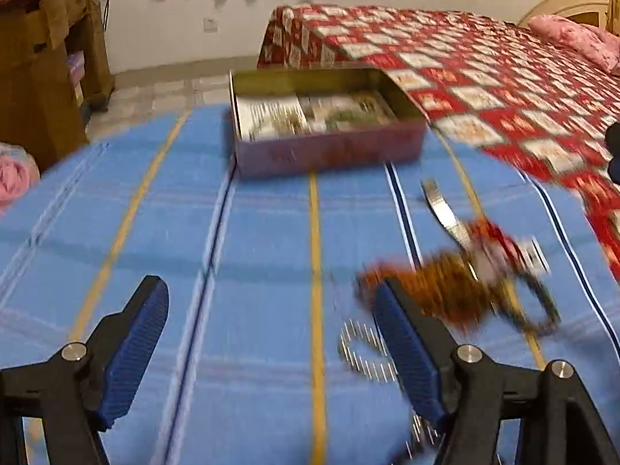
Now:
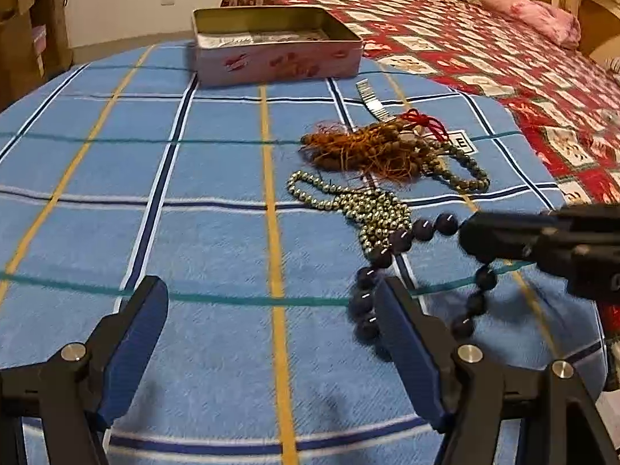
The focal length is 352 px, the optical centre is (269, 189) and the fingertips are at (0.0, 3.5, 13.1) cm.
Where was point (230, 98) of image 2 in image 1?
[276, 199]
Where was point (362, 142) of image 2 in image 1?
[428, 286]
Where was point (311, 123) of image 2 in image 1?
[369, 251]
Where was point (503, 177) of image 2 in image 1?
[574, 306]
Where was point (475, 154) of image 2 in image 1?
[547, 277]
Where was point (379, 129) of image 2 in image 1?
[450, 269]
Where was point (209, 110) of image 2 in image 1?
[251, 222]
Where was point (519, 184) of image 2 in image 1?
[588, 312]
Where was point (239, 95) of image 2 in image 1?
[286, 192]
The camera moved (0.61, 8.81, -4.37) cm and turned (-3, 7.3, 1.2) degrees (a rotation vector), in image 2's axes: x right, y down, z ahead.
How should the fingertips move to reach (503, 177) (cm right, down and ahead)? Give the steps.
Same point in image 1: (574, 306)
Lens distortion: too large to triangulate
Depth ≈ 26.9 cm
Right of the camera ≈ 21.3 cm
Down from the camera ≈ -1.1 cm
Offset = (right, down, depth) - fingertips = (21.3, -1.1, 26.9) - (0.0, 3.5, 13.1) = (21.3, -4.6, 13.8) cm
If I closed now, would that point be between the fingertips? no
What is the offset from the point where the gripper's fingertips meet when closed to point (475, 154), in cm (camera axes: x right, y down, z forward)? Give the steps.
Same point in image 1: (547, 277)
Lens distortion: too large to triangulate
Depth ≈ 29.7 cm
Right of the camera ≈ 19.8 cm
Down from the camera ≈ -3.4 cm
Offset = (right, down, depth) - fingertips = (19.8, -3.4, 29.7) - (0.0, 3.5, 13.1) = (19.8, -6.9, 16.6) cm
If I closed now, would that point be between the fingertips? no
